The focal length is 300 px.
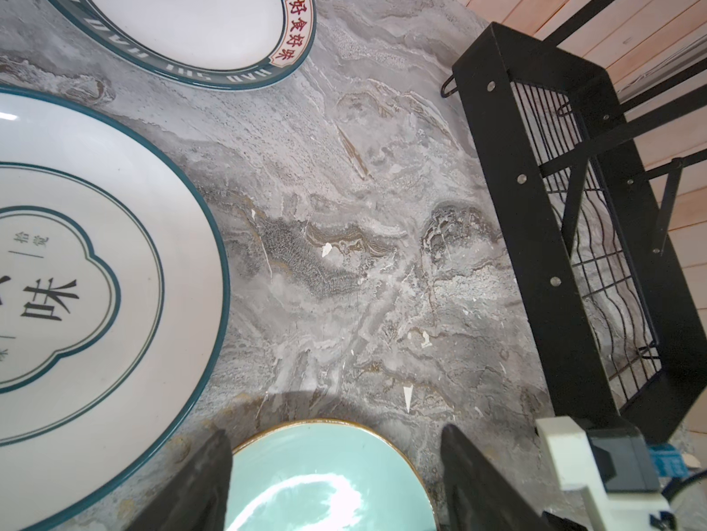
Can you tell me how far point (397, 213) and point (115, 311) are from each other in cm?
22.8

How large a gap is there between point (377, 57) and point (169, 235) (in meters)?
0.276

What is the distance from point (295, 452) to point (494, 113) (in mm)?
334

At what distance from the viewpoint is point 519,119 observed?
0.958 ft

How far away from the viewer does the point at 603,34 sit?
53.4cm

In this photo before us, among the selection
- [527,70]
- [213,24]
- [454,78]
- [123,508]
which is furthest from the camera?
[527,70]

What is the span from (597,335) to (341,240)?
1.167ft

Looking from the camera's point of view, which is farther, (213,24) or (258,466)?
(213,24)

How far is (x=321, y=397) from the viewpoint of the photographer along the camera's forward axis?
0.211 meters

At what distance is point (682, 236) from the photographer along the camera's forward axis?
0.569 m

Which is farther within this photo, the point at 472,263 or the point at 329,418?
the point at 472,263

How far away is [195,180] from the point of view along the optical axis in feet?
0.670

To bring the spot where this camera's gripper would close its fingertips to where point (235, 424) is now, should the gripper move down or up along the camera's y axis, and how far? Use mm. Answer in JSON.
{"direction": "down", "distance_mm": 40}

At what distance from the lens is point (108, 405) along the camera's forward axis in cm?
15.1

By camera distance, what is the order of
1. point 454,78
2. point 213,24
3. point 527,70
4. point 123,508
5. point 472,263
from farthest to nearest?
1. point 527,70
2. point 454,78
3. point 472,263
4. point 213,24
5. point 123,508

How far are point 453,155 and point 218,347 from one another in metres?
0.310

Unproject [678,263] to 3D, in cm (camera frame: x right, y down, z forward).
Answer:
(42.3, -0.2, 41.6)

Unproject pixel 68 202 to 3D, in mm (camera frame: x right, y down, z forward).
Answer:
(-163, -34, 162)

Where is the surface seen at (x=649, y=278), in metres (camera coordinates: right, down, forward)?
(0.410, 0.017, 0.439)

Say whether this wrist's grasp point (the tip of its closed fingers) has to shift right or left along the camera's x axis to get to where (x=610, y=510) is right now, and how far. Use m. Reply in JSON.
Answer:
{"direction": "right", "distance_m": 0.144}

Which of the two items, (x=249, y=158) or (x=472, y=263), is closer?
(x=249, y=158)

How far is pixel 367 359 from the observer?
0.774 ft

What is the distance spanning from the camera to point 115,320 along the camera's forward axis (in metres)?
0.160

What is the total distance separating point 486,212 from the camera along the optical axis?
358 mm

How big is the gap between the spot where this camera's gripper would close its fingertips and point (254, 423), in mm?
118

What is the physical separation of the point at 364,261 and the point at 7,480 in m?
0.236

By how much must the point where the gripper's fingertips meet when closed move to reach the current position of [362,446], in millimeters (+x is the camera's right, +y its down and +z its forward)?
(12, 61, 107)
